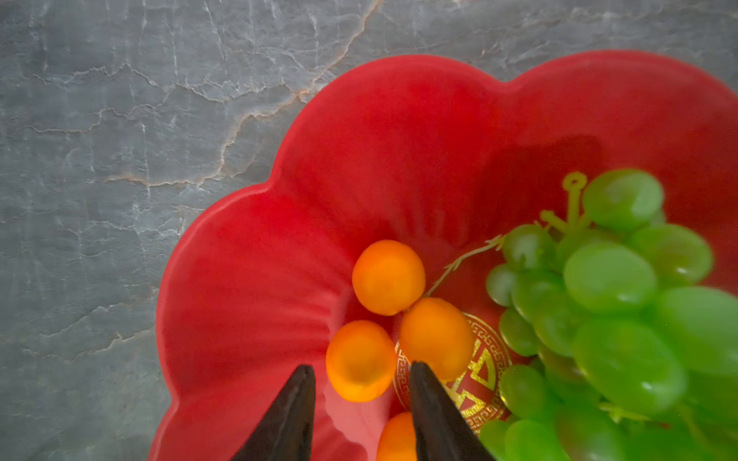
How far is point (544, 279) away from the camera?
94mm

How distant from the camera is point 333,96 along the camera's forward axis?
9.2 cm

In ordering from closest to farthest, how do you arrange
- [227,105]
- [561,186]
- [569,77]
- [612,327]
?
[612,327]
[569,77]
[561,186]
[227,105]

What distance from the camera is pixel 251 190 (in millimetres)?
97

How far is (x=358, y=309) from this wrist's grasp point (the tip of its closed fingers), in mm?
45

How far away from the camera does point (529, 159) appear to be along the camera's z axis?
106 millimetres

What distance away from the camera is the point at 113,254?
0.164m

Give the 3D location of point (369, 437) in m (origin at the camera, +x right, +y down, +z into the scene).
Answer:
(0.005, 0.104, 0.138)

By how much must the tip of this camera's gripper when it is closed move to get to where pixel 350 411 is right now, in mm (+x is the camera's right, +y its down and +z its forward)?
(-4, 41, 45)

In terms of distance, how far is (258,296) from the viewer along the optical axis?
0.116 m

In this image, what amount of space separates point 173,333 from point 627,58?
0.182 meters

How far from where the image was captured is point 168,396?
0.157m

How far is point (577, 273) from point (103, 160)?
0.251m

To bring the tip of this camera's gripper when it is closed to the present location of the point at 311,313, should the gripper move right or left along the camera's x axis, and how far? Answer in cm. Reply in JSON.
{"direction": "left", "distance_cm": 2.4}

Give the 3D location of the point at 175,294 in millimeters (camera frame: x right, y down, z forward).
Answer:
(-73, 24, 102)

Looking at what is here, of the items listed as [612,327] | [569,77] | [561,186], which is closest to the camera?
[612,327]

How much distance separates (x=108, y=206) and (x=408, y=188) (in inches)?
7.43

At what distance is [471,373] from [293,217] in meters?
0.114

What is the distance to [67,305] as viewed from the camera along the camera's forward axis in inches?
6.61

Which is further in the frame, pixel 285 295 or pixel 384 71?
pixel 285 295

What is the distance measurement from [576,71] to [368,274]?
3.90 inches

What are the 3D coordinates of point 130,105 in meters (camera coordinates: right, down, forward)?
(-0.146, -0.074, 0.164)

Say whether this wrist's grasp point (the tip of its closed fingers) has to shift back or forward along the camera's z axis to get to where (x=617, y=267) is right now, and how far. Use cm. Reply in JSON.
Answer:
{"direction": "back", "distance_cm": 2.7}

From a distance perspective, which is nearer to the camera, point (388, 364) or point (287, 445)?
point (287, 445)

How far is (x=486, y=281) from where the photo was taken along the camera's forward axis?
119 millimetres

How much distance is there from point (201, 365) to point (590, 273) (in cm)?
13.8

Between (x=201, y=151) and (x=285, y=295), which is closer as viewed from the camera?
(x=285, y=295)
